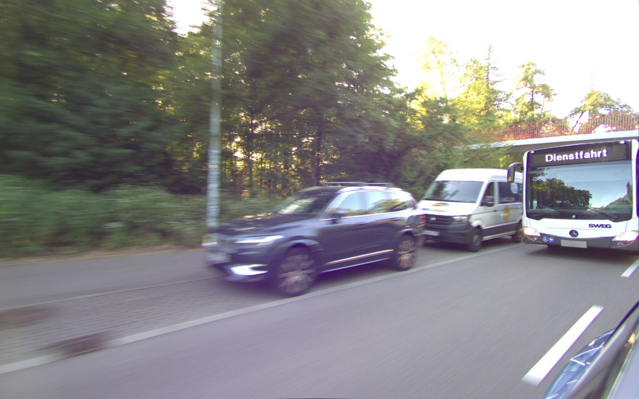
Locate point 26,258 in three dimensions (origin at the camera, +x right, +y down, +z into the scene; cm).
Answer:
(-565, 119, 647)

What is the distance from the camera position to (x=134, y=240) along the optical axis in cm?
802

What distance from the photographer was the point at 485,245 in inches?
420

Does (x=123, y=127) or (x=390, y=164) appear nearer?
(x=123, y=127)

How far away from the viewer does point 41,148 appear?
26.1 feet

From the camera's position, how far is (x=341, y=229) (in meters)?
5.75

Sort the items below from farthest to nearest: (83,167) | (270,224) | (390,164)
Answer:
(390,164) → (83,167) → (270,224)

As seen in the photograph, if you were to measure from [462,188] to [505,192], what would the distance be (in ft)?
4.26

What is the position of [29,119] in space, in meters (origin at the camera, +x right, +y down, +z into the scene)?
(-6.98, -1.80, 8.07)

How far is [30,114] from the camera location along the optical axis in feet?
25.9

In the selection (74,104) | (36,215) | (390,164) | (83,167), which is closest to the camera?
(36,215)

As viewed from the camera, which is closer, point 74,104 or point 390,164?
point 74,104

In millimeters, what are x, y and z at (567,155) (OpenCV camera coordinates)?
(6825, -1040, 8927)

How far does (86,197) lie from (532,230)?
1174 cm

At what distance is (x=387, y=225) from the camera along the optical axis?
6.61 metres

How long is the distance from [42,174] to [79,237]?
292cm

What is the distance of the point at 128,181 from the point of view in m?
9.45

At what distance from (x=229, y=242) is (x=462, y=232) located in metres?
6.97

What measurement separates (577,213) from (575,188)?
6.28 meters

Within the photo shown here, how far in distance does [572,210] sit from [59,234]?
12427mm

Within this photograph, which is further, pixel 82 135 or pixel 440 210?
pixel 440 210

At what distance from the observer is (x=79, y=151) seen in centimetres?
773

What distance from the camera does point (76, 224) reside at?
276 inches
